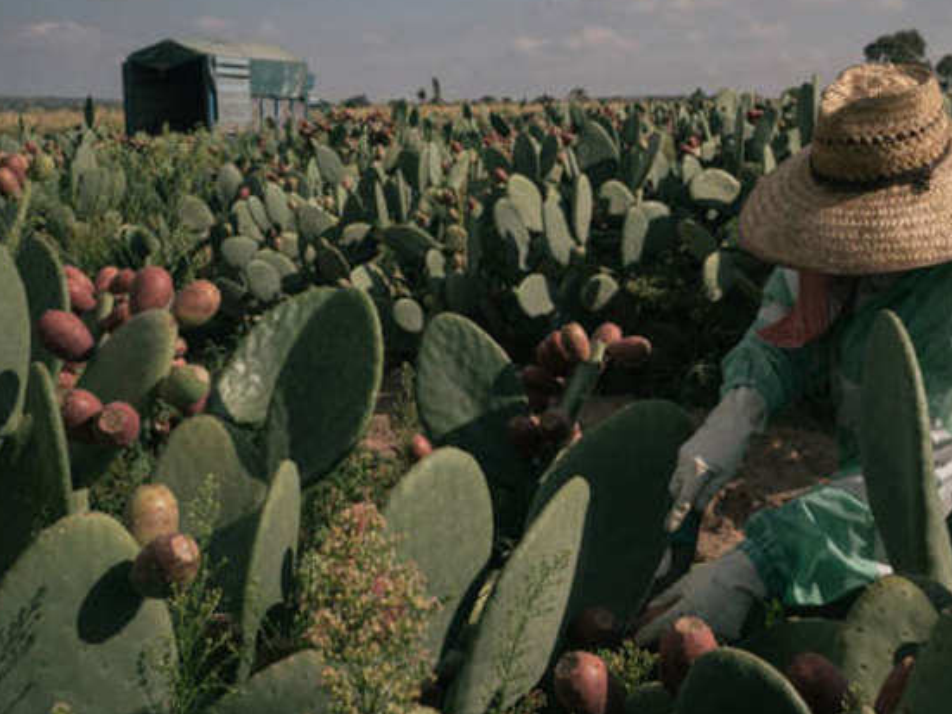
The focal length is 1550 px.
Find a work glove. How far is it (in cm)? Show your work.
Location: (714, 452)
Edges: (667, 531), (754, 389)
Size in pixels = sqrt((754 - 667)**2 + (531 - 389)**2) = 167 px
True size ~ 23.9 cm
Depth = focal length * true size / size in pixels = 1550 * 23.9 / 167 = 221.8 cm
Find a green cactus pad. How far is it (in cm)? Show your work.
Location: (901, 455)
Edges: (880, 313), (921, 573)
Size in pixels = sqrt((921 - 880)**2 + (573 - 313)**2) = 263 px
True size ~ 26.0 cm
Depth = focal length * true size / size in pixels = 1550 * 26.0 / 263 = 153.2 cm
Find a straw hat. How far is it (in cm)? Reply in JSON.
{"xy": [888, 182], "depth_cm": 212.6}
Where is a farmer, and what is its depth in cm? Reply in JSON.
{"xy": [823, 308], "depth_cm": 231.2}
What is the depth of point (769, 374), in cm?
237.9
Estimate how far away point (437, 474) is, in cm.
162.0
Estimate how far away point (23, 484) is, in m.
1.642
